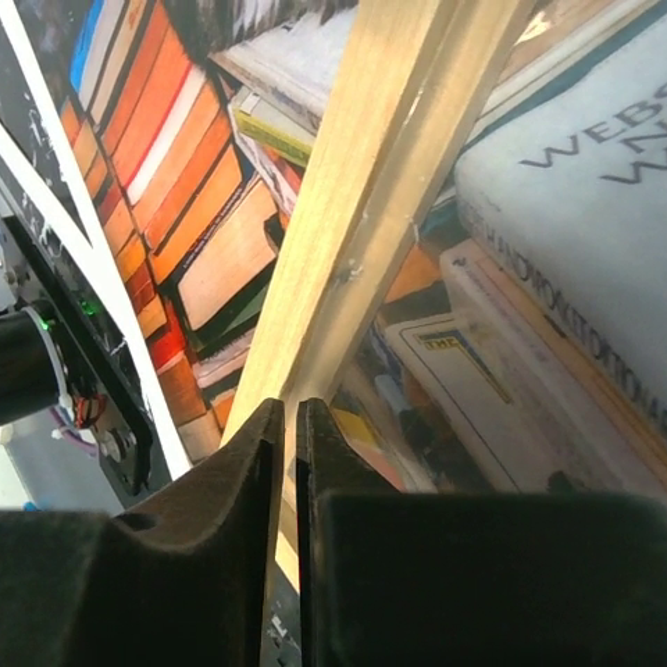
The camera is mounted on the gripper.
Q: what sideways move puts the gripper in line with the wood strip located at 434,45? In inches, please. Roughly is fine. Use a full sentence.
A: The arm's lateral step to align the jaws with the wood strip located at 434,45 is 1 in right.
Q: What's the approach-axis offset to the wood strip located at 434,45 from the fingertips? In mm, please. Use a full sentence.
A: The forward distance from the fingertips along the approach axis to the wood strip located at 434,45 is 12 mm.
